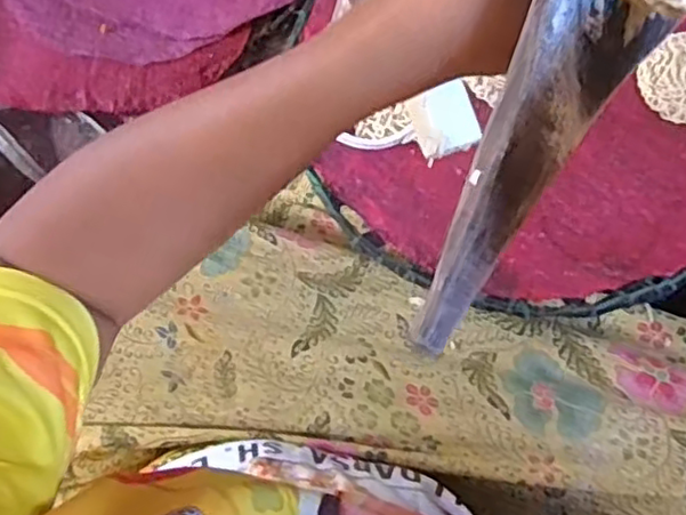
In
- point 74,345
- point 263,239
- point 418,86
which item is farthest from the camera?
point 263,239

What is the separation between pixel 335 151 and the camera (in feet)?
1.727

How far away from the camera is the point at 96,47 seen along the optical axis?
0.772m

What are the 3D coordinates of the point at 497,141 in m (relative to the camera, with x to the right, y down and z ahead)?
(0.048, -0.037, 0.225)

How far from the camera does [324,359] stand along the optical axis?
523mm

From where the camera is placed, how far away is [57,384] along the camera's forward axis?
280 millimetres

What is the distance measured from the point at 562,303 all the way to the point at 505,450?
0.106m

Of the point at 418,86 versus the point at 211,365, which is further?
the point at 211,365

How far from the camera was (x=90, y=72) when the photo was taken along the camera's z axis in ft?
2.489

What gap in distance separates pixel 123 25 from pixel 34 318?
57.9 cm

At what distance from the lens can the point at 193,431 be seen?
505 millimetres

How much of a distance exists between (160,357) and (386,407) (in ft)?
0.542

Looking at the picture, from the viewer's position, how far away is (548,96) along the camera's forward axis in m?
0.226

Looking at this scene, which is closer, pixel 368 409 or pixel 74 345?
pixel 74 345

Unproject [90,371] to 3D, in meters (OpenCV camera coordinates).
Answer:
(-0.110, 0.049, 0.318)

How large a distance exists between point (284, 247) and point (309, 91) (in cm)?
30.5

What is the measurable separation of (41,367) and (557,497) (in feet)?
1.221

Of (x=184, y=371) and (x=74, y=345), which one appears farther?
(x=184, y=371)

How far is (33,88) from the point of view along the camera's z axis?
0.755m

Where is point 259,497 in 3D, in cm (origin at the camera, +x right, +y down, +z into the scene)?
(-3.8, 10.6, 33.4)

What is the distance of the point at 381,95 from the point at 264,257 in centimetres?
30.8

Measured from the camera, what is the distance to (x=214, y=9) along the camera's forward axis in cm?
78.2

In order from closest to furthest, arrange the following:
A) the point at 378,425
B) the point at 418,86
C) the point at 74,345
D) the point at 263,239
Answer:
1. the point at 418,86
2. the point at 74,345
3. the point at 378,425
4. the point at 263,239
